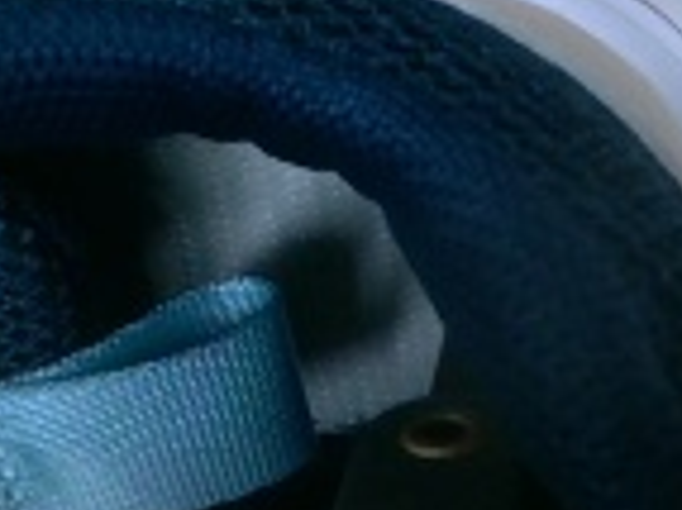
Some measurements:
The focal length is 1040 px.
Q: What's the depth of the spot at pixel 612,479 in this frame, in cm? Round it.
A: About 7 centimeters.
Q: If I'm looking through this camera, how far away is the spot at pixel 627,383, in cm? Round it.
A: About 7 centimeters.
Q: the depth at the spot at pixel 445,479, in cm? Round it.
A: About 7 centimeters.
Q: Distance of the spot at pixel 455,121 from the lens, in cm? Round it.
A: About 8 centimeters.
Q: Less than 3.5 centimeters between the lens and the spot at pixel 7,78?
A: No.
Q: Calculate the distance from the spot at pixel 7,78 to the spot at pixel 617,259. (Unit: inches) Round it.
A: About 2 inches.
